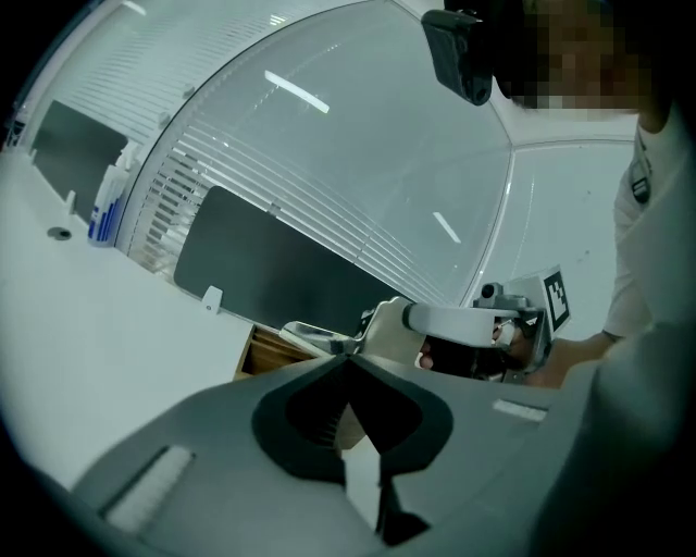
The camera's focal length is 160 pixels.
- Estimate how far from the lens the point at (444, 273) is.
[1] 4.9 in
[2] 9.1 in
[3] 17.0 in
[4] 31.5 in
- 4
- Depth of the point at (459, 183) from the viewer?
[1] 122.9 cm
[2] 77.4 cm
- 2
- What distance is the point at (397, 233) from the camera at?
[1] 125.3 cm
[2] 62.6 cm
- 2
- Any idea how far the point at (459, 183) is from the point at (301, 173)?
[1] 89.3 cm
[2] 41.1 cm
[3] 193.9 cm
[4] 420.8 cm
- 1
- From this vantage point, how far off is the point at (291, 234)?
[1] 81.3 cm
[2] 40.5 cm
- 2
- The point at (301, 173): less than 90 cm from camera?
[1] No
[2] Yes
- 2
